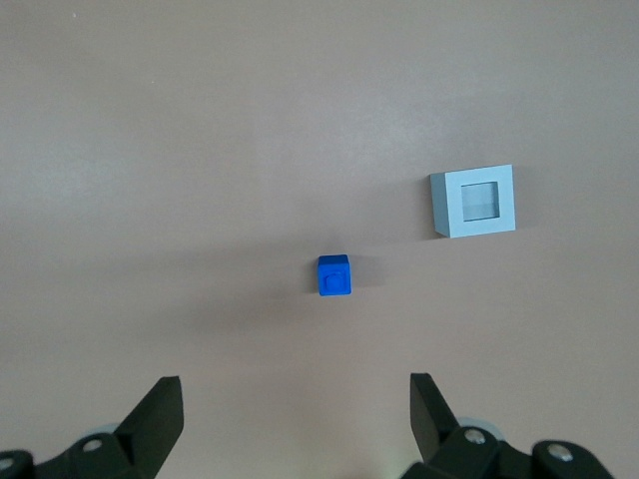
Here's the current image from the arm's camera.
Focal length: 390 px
Compute the lateral displacement of the small bright blue plastic block at (x=333, y=268) from the center of the fingertips. right by 2.2 cm
Along the direction of approach, how far does the small bright blue plastic block at (x=333, y=268) lie ahead of the tips? 40.4 cm
